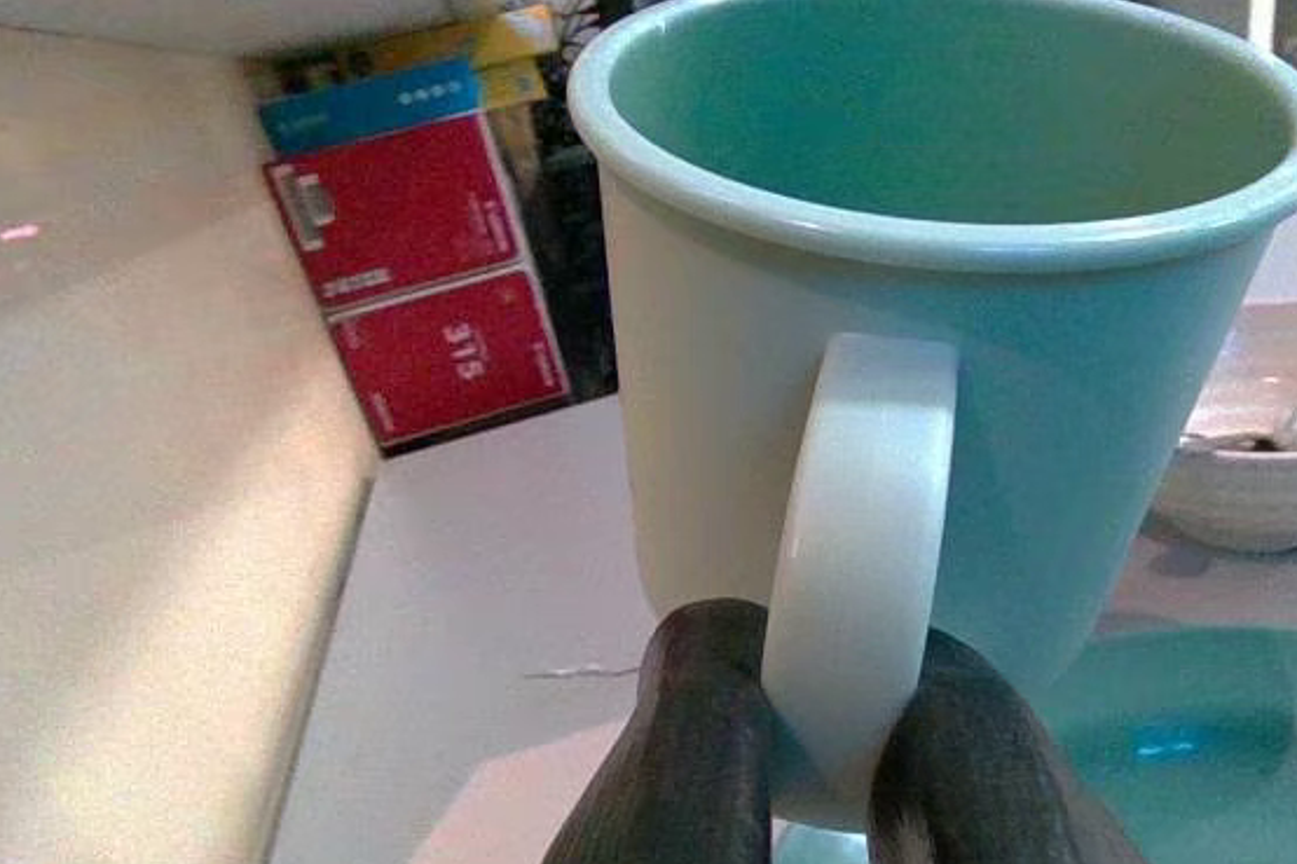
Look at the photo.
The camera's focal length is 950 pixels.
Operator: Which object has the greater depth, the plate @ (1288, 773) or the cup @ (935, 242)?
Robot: The plate
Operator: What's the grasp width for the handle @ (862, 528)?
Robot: 1.2 centimeters
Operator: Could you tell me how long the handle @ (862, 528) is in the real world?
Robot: 4.3 centimeters
